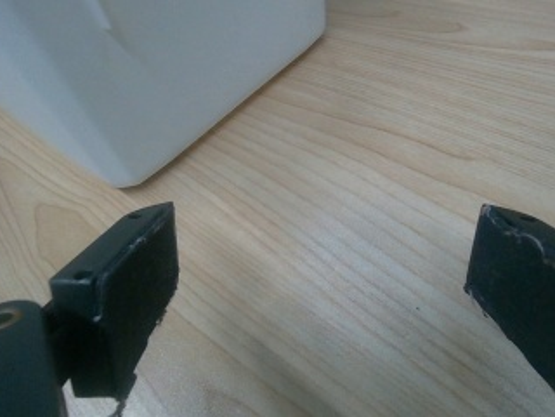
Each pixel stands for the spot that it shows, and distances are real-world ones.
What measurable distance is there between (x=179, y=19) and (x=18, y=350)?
12.9cm

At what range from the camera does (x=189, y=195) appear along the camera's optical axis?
166 mm

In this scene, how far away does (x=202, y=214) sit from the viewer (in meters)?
0.158

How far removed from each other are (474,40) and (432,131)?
78 mm

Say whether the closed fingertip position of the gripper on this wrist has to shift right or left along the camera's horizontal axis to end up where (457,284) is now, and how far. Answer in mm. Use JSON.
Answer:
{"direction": "right", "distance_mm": 47}

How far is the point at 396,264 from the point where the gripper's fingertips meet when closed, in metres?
0.036

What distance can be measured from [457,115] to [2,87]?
0.198 meters

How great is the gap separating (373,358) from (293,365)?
2.4 centimetres

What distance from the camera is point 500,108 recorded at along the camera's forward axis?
0.545ft

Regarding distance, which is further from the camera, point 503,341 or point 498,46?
point 498,46

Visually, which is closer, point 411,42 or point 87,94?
point 87,94

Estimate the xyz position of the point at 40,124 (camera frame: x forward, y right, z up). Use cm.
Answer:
(16.6, -10.3, 3.7)

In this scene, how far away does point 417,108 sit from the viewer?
0.176 metres

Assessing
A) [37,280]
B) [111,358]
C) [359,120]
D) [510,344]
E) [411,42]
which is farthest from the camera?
[411,42]

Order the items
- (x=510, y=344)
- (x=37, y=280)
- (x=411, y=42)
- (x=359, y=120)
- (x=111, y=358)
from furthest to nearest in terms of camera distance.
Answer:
(x=411, y=42) → (x=359, y=120) → (x=37, y=280) → (x=510, y=344) → (x=111, y=358)

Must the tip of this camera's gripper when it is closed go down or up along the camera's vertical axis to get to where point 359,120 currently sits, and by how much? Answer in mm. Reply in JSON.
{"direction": "up", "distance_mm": 48}

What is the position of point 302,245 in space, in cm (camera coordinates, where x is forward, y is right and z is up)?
(14.0, 0.9, -1.4)

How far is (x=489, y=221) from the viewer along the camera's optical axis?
8.4 cm

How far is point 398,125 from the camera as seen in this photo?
0.171 metres

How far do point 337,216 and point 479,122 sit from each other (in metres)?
0.080

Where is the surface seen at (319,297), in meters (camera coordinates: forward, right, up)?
(0.126, 0.014, -0.030)

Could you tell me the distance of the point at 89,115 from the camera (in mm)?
136

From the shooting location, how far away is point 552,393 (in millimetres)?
97

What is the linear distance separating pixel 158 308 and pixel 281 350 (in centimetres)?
4.7

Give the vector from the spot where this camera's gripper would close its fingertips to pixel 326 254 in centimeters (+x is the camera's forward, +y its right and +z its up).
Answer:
(2.3, 0.7, -1.0)

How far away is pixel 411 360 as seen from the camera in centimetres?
10.9

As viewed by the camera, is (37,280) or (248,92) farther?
(248,92)
